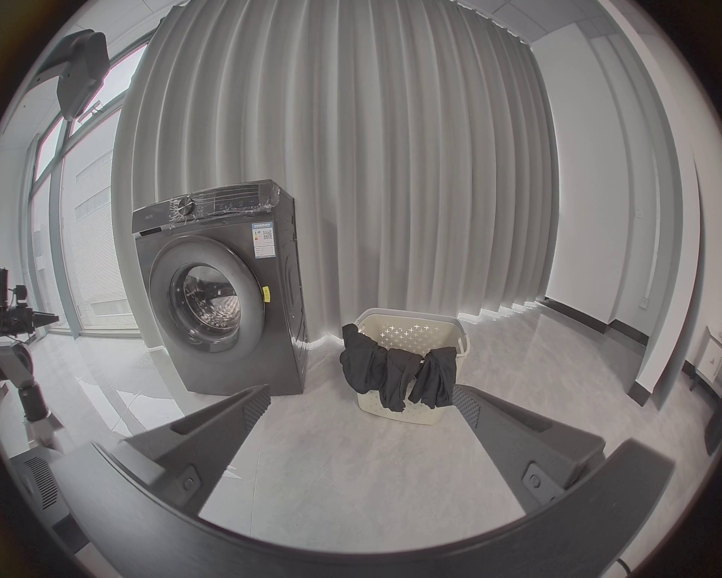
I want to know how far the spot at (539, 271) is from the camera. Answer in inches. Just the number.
56.6
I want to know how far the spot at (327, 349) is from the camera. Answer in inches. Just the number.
43.5
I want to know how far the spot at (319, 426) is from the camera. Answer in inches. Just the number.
24.7
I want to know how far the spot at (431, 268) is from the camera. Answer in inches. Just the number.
46.8
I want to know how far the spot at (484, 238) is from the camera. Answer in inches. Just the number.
47.3
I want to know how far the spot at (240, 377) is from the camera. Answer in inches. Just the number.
26.9
